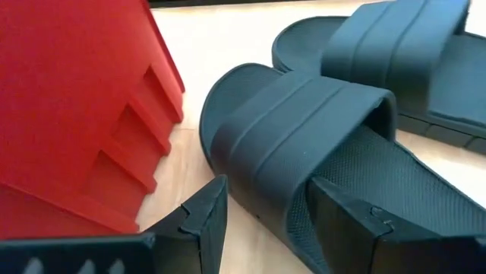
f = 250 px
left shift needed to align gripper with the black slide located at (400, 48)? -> Nope.
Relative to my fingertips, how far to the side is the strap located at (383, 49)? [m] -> Right: 0.077 metres.
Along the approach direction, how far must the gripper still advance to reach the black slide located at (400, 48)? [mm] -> About 62 millimetres.
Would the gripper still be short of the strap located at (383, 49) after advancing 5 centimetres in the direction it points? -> Yep.
